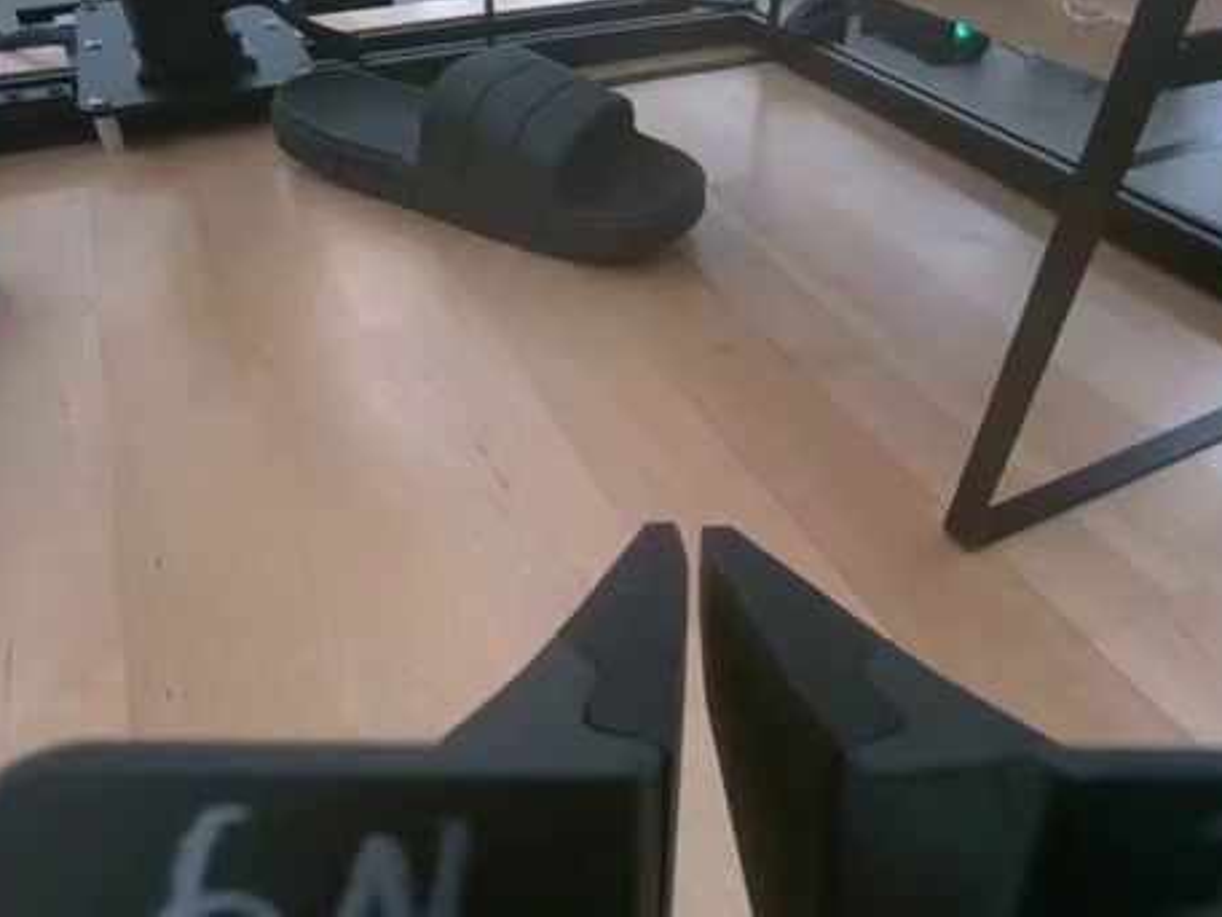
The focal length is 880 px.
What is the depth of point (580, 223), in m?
0.37
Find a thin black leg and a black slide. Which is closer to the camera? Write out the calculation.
Thin black leg: at (1030, 352), depth ~ 22.0 cm
Black slide: at (513, 151), depth ~ 37.6 cm
Comparison: 22.0 < 37.6
Closer: thin black leg
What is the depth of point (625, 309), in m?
0.36
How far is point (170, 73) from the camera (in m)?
0.48
